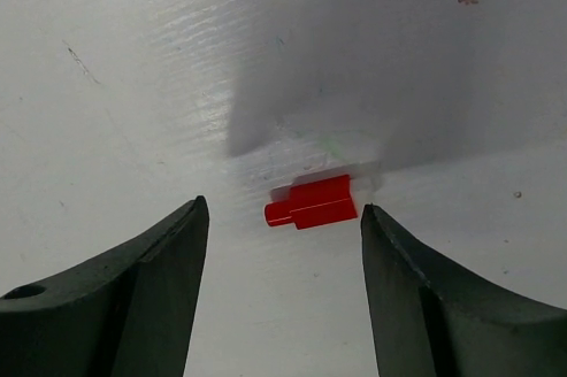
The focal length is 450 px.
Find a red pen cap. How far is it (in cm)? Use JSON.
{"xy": [311, 204], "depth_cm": 16.4}
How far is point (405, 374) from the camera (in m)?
0.09
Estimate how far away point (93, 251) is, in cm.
20.2
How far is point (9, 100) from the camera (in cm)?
16.3
